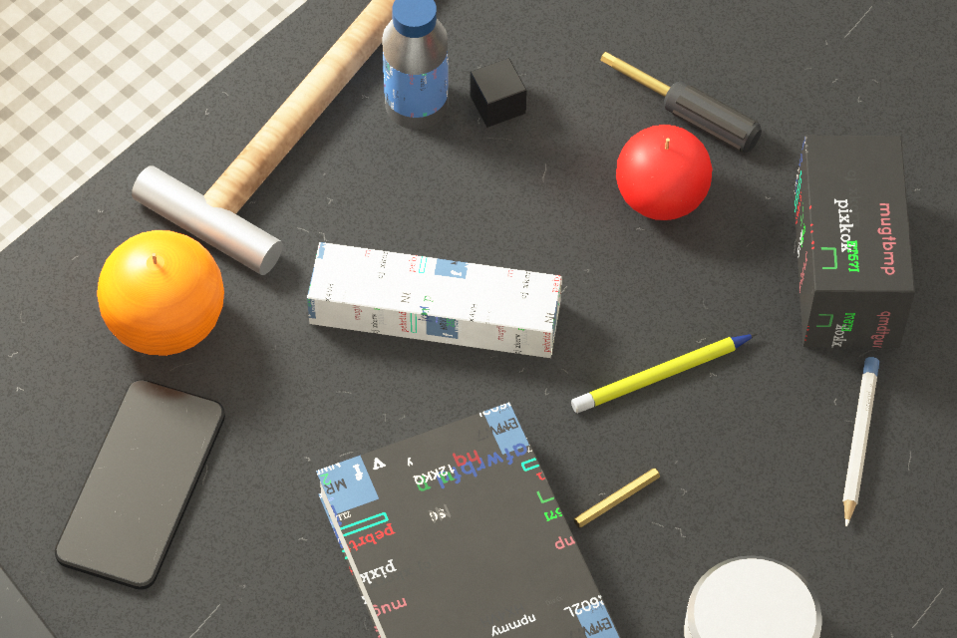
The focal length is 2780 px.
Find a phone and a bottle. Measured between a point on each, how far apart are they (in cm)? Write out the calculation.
Phone: at (140, 484), depth: about 182.2 cm
Bottle: at (415, 65), depth: about 190.8 cm
Offset across the image: about 33.5 cm
Depth offset = 190.8 - 182.2 = 8.6 cm
Total distance = sqrt(offset across the image^2 + depth offset^2) = sqrt(33.5^2 + 8.6^2) = 34.6 cm
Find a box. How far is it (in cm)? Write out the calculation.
Location: (435, 299)
Edges: (311, 282), (557, 317)
Size in pixels = sqrt((557 - 311)^2 + (317 - 282)^2) = 248 px
Real size: about 16.7 cm
Distance from the camera = focal length * real size / size in pixels = 2780 * 16.7 / 248 = 187.2 cm
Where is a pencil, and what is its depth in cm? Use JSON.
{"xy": [860, 437], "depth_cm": 184.2}
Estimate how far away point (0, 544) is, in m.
1.809
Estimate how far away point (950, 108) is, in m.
1.987
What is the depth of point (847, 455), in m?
1.845
